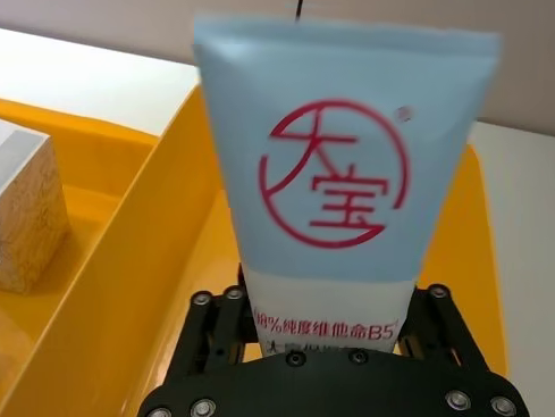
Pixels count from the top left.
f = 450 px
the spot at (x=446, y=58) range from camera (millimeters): 81
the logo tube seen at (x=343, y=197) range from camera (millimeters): 96
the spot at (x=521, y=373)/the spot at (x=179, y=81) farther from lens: spot at (x=179, y=81)
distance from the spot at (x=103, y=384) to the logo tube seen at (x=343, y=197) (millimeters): 203
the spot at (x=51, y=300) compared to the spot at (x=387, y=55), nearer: spot at (x=387, y=55)
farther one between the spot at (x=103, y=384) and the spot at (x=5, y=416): spot at (x=103, y=384)
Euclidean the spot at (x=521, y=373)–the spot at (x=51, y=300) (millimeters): 342
